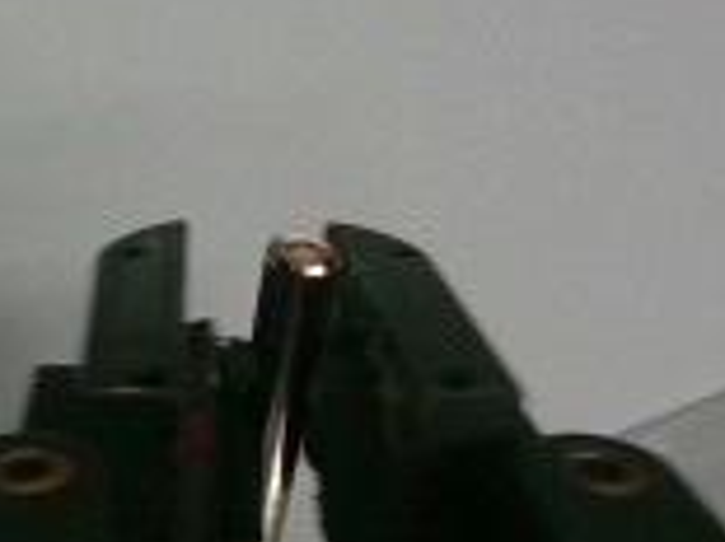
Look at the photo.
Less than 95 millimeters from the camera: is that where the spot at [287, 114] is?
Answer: nope
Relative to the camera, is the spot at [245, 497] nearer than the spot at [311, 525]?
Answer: yep
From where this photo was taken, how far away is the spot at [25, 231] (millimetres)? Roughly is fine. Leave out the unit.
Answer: 143
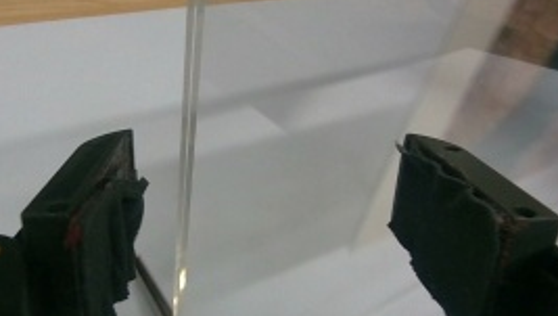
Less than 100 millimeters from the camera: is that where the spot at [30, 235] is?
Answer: yep
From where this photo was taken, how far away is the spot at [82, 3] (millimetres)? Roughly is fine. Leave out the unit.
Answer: 354
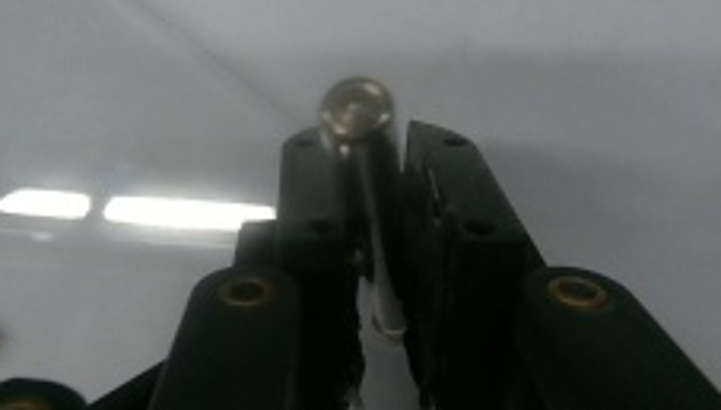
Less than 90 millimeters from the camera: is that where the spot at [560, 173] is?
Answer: nope
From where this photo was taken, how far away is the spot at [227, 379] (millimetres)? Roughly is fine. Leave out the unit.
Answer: 61
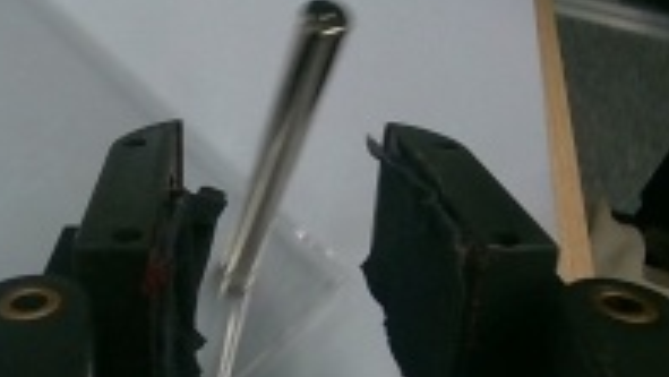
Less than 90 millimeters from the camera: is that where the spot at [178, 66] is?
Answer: nope
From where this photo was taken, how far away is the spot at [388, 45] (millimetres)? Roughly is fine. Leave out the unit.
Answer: 209
